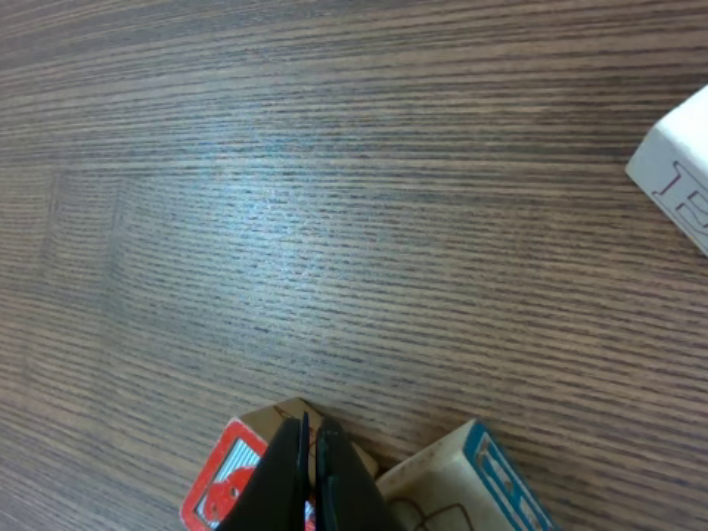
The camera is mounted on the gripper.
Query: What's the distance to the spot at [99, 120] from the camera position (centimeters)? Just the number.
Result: 17.1
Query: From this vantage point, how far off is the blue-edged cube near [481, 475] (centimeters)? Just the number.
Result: 8.7
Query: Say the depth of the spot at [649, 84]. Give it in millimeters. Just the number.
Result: 110
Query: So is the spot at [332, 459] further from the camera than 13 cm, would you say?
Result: No
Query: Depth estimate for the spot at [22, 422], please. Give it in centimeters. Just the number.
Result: 17.2
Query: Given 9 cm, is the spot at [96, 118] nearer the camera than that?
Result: No
